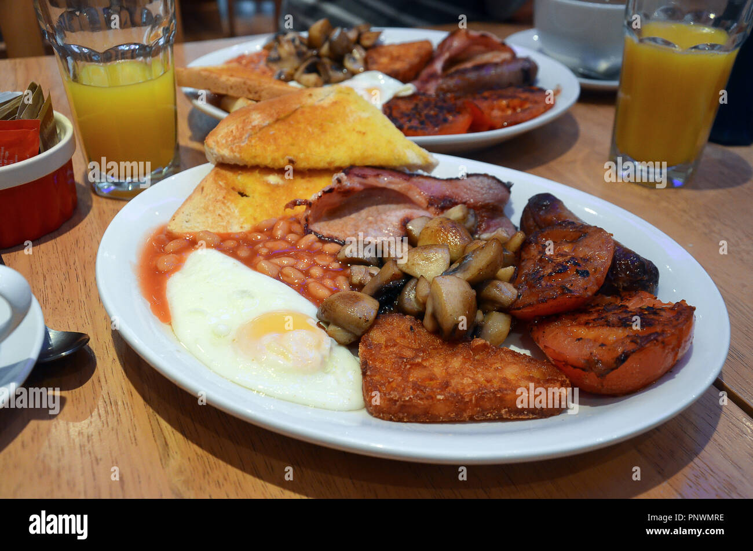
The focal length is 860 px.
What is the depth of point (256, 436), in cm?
36.6
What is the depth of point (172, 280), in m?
0.415
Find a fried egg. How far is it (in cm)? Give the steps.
Location: (259, 334)
Edge pixels: (173, 274), (363, 404)
Size in the image = sqrt((363 - 173)^2 + (404 - 274)^2) = 230 px
True size: about 10.3 cm
Distance from the camera = focal length * true size / size in the image = 860 * 10.3 / 230 = 38.5 cm
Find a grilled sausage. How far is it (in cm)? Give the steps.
Location: (622, 258)
Edge pixels: (527, 203), (655, 288)
Size in the image = sqrt((655 - 527)^2 + (288 - 203)^2) = 154 px
True size: about 7.2 cm
Distance from the camera = focal length * true size / size in the image = 860 * 7.2 / 154 = 40.2 cm
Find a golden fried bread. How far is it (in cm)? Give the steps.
Location: (313, 133)
Edge pixels: (213, 131), (434, 160)
Size in the image = sqrt((434 - 213)^2 + (160 - 131)^2) = 223 px
True size: about 13.2 cm
Distance from the camera = focal length * true size / size in the image = 860 * 13.2 / 223 = 50.9 cm
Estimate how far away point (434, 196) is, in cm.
48.6
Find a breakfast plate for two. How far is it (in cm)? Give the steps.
Location: (431, 440)
Edge pixels: (110, 313), (720, 362)
Size in the image = sqrt((720 - 110)^2 + (362 - 313)^2) = 612 px
True size: about 25.8 cm
Distance from the camera = focal length * true size / size in the image = 860 * 25.8 / 612 = 36.3 cm
